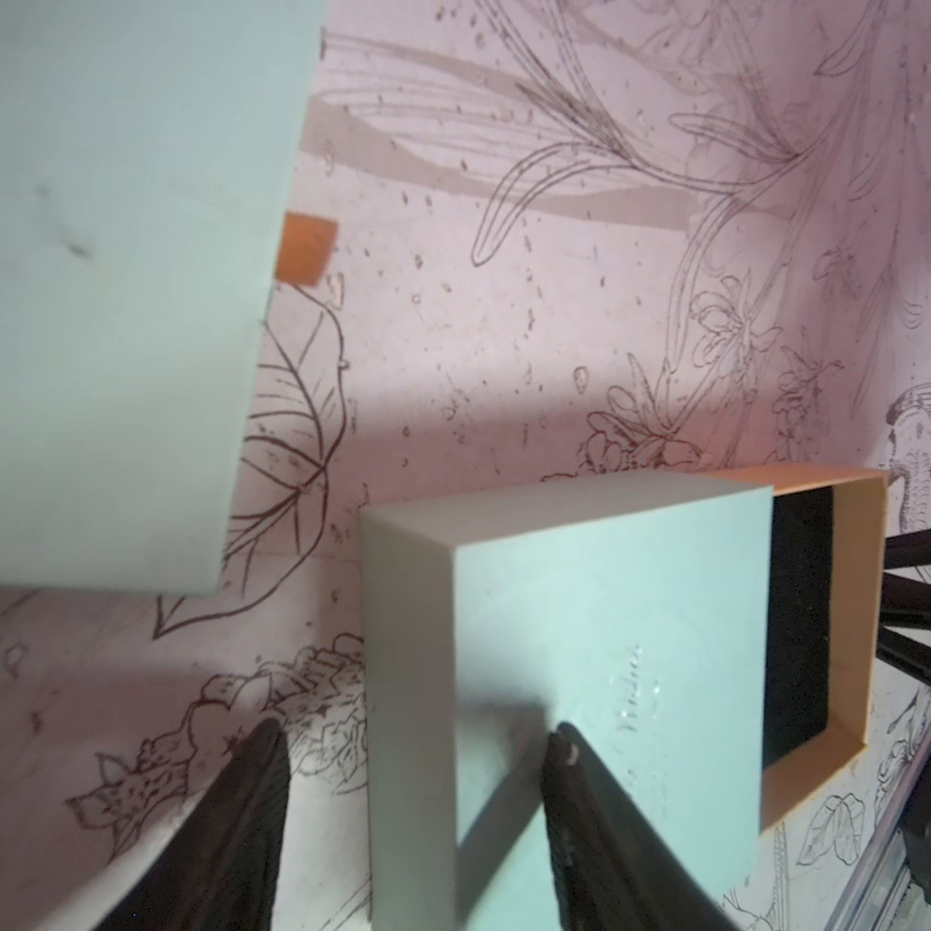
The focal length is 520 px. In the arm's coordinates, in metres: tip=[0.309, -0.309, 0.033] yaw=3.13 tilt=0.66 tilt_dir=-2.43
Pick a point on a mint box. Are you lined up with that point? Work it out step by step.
Mint box: pixel (607, 645)
Going straight down, the gripper lands at: (416, 752)
Offset right in the picture ≈ 0.033 m
Offset up in the picture ≈ 0.017 m
Picture right, in the arm's axes = (cos(yaw), sin(yaw)) = (cos(3.13), sin(3.13)) = (-1.000, 0.012)
Picture up, in the arm's axes = (-sin(yaw), cos(yaw)) = (-0.012, -1.000)
Move = offset right × picture right + offset up × picture up = 0.033 × (-1.000, 0.012) + 0.017 × (-0.012, -1.000) = (-0.033, -0.017) m
Target = tip + move = (0.309, -0.309) + (-0.033, -0.017) = (0.276, -0.326) m
Length of the move = √((-0.033)² + (-0.017)²) = 0.037 m
Lined up (within 0.02 m)? 0.037 ≥ 0.02, so no
